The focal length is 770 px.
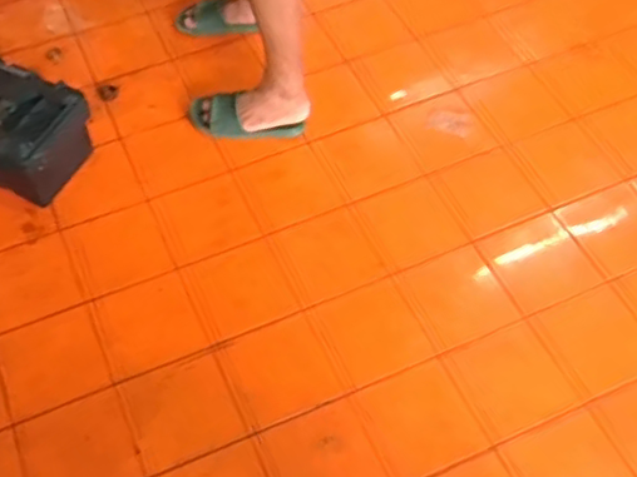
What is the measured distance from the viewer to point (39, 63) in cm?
198.4

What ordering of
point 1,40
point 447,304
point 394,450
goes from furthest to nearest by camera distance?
point 1,40 → point 447,304 → point 394,450

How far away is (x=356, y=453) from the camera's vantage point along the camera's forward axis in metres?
1.423

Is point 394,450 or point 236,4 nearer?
point 394,450

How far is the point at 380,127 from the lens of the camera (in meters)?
1.958

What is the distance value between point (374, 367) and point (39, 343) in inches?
26.42

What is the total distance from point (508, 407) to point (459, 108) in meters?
0.819

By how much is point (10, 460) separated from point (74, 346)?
244mm

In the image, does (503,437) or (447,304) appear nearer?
(503,437)

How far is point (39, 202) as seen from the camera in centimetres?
169.8

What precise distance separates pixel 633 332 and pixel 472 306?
32.6 cm

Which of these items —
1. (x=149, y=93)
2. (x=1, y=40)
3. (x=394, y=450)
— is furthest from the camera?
(x=1, y=40)

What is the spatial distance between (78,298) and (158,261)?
18.5 cm

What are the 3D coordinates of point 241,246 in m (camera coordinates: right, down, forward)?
(-0.170, 0.017, 1.651)

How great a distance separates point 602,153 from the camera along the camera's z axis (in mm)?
1784

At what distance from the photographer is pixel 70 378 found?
1.454 metres

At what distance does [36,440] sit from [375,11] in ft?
4.660

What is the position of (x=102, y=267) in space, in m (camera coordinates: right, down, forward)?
(-0.466, 0.063, 1.615)

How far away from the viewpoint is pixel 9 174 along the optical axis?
168.5cm

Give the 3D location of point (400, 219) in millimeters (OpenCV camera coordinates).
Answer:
(191, -44, 1841)

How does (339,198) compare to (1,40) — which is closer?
(339,198)

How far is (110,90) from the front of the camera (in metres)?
1.881

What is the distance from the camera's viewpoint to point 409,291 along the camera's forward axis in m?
1.658
